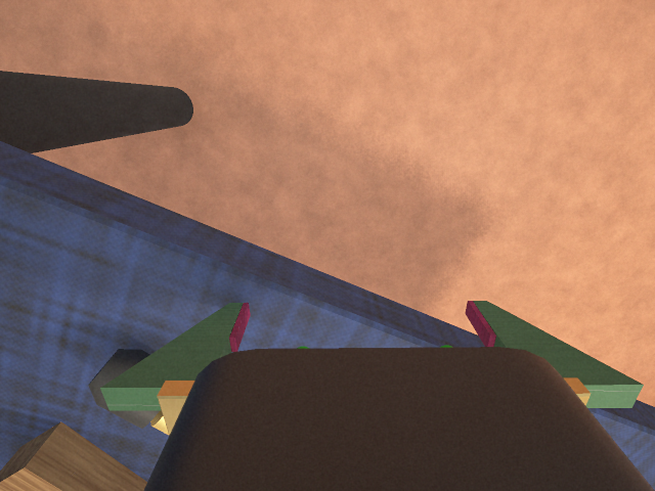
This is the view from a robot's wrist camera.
Operator: What is the depth value of the block seen at [66, 465]? Answer in inches.
Robot: 5.9
Operator: How far does pixel [641, 110] sit from the block seen at [66, 465]? Answer in inches.
Robot: 49.0
Operator: Tell me how far into the scene pixel [204, 193] sits, measured from the camera. Answer in inches.
Robot: 36.1
Operator: Which one is closer to the lens, pixel [599, 416] or pixel [650, 340], in this image?
Robot: pixel [599, 416]
